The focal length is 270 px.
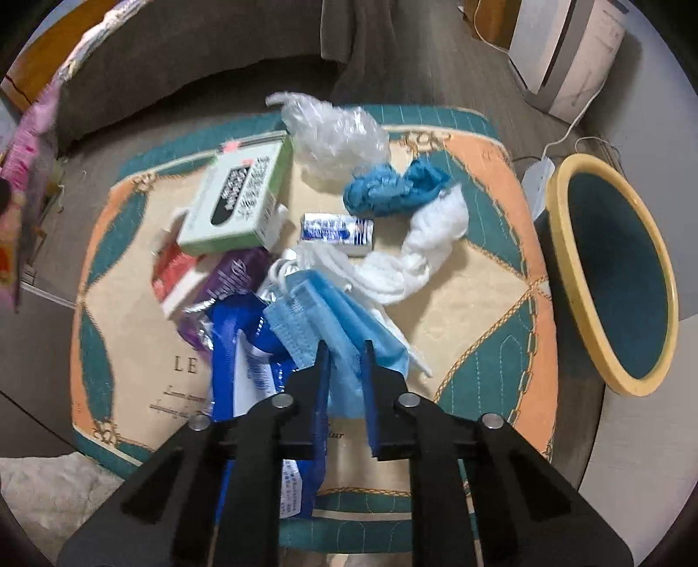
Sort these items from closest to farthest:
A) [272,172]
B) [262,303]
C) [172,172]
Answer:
[262,303]
[272,172]
[172,172]

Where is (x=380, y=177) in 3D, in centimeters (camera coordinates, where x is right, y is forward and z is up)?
(2.3, 17.2, 7.3)

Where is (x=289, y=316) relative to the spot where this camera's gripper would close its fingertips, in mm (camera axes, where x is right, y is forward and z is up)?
(-29, 1, 21)

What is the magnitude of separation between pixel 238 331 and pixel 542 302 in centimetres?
21.5

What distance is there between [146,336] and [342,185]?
225mm

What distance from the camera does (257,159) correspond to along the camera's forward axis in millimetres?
198

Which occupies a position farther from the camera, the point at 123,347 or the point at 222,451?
the point at 123,347

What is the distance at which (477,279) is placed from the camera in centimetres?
18.0

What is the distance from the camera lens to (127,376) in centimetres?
18.2

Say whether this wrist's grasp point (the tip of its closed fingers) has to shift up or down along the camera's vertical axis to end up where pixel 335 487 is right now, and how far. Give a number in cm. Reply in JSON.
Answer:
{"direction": "down", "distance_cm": 10.3}

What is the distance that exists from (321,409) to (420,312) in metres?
0.12

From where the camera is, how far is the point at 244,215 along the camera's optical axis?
0.17 metres

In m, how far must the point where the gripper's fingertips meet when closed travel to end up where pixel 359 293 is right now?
0.04

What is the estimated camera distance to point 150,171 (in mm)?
248

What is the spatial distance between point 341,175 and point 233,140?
0.14m

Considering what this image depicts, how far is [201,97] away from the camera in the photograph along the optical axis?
67.7cm

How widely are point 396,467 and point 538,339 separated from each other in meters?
0.14

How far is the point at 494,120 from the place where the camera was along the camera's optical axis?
0.55 m

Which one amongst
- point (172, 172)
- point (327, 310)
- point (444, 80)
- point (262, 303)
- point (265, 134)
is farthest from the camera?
point (444, 80)

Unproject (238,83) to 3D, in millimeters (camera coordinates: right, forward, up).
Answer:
(-369, 675, 695)

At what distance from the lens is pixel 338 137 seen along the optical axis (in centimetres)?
19.2

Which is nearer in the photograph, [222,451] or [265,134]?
[222,451]

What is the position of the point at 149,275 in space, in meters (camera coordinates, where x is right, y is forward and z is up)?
(-0.192, 0.212, 0.010)

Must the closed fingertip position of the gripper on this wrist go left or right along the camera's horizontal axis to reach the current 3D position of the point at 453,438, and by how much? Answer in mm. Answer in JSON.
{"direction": "right", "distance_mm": 28}

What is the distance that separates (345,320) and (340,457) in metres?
0.10

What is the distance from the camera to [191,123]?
62.8 centimetres

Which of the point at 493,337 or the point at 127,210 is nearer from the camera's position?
the point at 493,337
